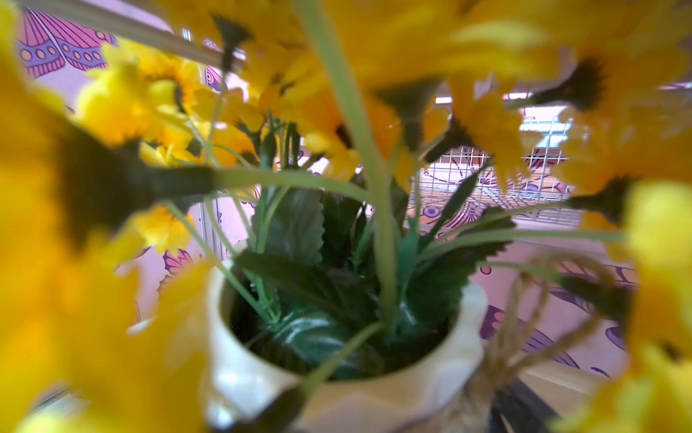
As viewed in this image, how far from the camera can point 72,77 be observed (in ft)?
1.365

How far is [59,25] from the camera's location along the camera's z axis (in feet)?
1.312

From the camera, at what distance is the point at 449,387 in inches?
2.77

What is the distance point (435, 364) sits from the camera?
0.073 meters

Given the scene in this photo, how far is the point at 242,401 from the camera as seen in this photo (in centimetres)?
6.9

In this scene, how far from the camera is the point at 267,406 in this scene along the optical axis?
6.6cm

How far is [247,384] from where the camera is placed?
7.1cm
